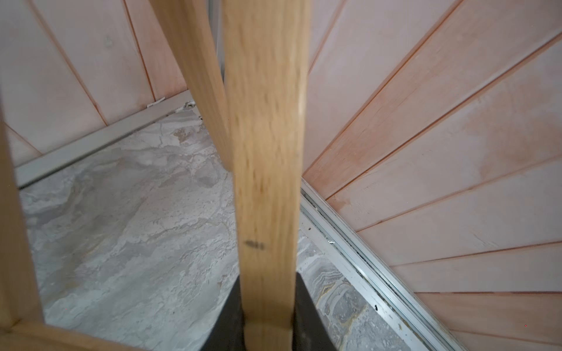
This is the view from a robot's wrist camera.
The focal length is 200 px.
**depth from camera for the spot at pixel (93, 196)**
about 207 mm

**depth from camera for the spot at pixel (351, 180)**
about 267 mm

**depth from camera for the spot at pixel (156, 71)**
about 249 mm

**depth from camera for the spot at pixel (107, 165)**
about 225 mm

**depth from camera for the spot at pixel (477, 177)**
about 173 mm

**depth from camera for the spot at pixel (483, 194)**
about 177 mm

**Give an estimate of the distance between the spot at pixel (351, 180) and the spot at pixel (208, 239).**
about 195 mm

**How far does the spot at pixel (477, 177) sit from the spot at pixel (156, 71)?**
about 358 mm

